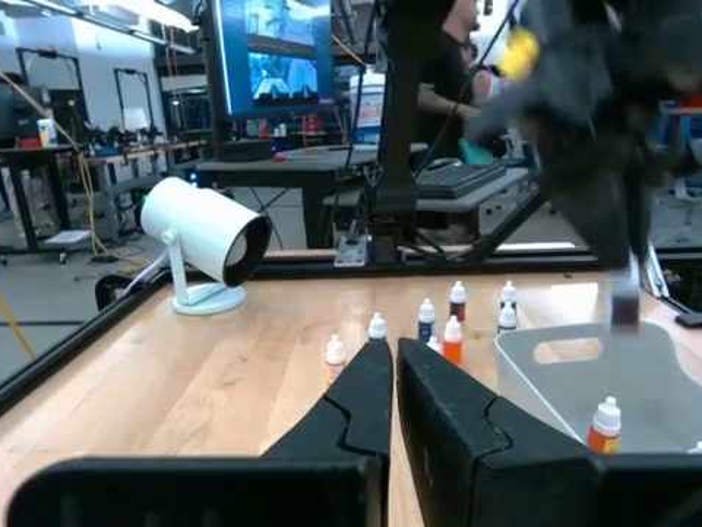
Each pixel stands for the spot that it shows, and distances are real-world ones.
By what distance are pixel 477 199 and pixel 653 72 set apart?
826 mm

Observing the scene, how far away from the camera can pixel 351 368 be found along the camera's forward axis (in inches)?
3.47

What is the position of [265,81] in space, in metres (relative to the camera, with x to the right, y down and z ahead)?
(-0.229, -0.485, 1.261)

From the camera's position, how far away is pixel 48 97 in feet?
11.177

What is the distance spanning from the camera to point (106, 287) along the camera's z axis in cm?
70.0

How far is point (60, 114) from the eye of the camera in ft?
11.197

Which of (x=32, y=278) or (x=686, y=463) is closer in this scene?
(x=686, y=463)

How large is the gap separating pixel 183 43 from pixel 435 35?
4355 millimetres

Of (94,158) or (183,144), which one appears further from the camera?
(183,144)

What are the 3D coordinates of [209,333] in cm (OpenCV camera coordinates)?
(-17.5, 8.6, 58.2)

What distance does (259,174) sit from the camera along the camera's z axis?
1.274m

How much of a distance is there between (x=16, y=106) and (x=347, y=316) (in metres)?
3.868

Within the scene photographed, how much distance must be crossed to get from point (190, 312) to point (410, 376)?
594mm

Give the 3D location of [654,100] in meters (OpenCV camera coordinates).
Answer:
(0.179, -0.096, 0.280)

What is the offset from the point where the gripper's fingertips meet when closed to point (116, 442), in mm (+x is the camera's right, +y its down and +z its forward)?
(-204, 129, 277)

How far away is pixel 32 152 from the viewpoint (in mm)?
3185

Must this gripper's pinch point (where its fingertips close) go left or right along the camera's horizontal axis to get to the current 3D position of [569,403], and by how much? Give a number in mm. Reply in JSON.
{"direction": "right", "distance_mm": 172}

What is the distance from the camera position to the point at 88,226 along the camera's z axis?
3.658 meters

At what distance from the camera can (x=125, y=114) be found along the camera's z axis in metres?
4.193

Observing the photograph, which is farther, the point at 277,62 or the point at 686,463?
the point at 277,62

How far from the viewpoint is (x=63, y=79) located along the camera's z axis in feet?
12.720

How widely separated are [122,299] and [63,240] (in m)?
3.321

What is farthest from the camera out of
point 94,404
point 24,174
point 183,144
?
point 183,144

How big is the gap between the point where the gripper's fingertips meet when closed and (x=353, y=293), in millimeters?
587

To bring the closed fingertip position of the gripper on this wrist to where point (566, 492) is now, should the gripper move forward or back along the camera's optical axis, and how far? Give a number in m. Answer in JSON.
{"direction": "back", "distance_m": 0.069}

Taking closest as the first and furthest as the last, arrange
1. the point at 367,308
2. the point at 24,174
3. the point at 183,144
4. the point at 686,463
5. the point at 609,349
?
the point at 686,463
the point at 609,349
the point at 367,308
the point at 24,174
the point at 183,144

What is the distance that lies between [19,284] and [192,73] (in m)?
2.432
